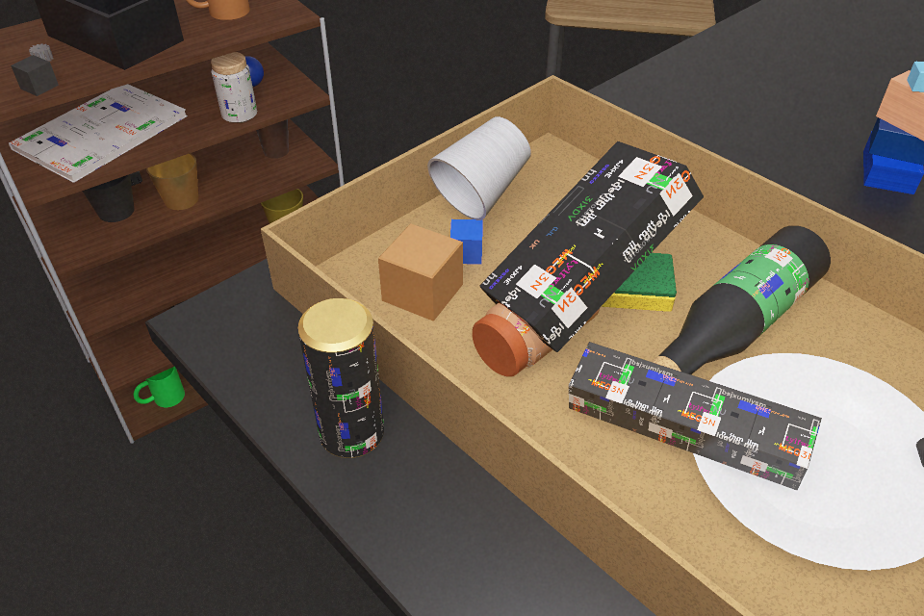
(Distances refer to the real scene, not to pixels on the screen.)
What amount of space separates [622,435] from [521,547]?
132mm

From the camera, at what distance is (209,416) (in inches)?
70.71

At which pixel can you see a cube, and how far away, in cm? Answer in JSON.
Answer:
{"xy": [469, 238], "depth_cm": 80.5}

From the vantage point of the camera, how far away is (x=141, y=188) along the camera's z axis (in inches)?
62.71

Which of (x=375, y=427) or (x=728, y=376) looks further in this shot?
(x=728, y=376)

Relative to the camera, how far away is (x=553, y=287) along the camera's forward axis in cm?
67.0

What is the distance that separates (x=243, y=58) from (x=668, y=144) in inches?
33.25

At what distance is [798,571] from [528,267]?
12.21 inches

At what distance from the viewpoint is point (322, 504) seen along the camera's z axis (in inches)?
24.93

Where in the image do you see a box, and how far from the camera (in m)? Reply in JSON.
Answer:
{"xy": [592, 242], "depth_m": 0.677}

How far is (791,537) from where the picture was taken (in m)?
0.594

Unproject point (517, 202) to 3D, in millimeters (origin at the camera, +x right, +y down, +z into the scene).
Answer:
(60, -114, 897)

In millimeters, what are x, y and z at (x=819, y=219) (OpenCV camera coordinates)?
(338, -83, 782)

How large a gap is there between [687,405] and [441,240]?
27.3 cm

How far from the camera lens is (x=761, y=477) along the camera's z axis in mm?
618

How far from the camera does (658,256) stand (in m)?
0.796

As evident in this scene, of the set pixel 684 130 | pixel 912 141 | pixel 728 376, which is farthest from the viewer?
pixel 684 130

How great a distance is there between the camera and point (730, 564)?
0.596m

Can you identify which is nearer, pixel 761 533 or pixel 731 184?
pixel 761 533
